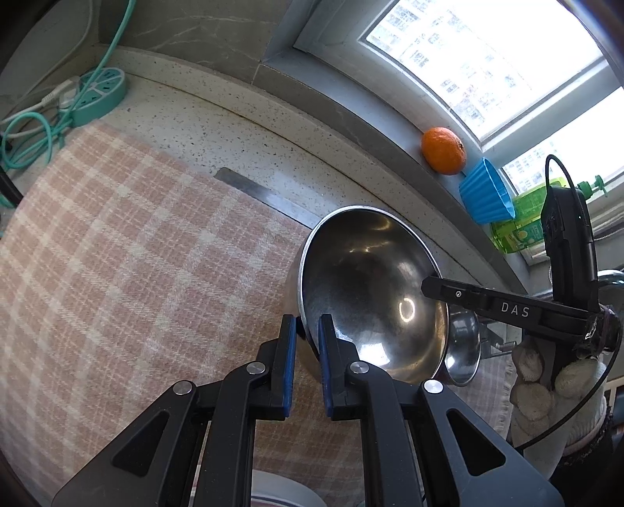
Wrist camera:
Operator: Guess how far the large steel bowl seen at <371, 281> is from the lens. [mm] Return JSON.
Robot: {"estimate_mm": 199}
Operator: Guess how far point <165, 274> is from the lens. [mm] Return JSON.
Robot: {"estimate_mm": 165}
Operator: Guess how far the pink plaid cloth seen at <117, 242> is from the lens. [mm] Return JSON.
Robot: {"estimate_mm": 151}
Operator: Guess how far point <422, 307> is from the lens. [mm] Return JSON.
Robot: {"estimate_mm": 196}
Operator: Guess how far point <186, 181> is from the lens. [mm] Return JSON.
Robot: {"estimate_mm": 195}
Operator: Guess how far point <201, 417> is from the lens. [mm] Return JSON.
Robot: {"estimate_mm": 62}
